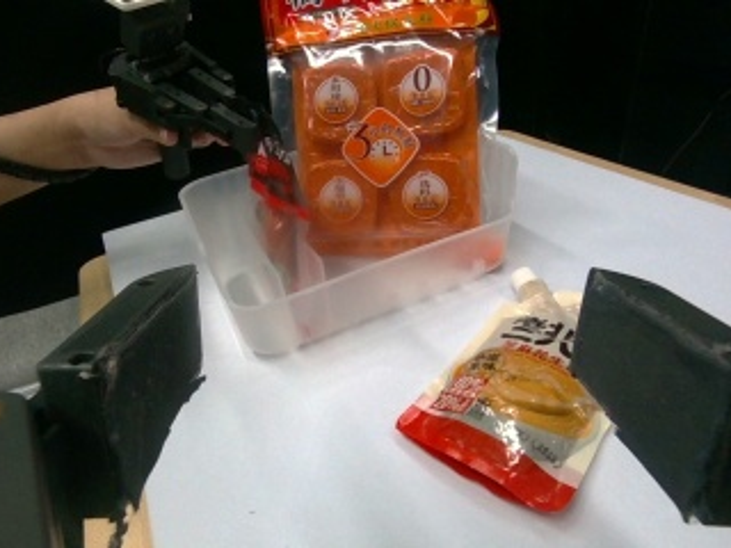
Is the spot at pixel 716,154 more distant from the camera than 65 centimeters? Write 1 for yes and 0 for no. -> 1
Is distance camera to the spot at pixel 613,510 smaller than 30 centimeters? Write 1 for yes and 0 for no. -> 1
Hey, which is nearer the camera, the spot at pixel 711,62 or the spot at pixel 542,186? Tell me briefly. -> It looks like the spot at pixel 542,186 is nearer.
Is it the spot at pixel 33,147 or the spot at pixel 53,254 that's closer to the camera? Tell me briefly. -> Going with the spot at pixel 33,147.
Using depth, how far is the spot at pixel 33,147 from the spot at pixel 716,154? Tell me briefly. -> About 159.7 centimeters, straight-line.
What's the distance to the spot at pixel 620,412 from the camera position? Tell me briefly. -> Around 8.7 centimeters.
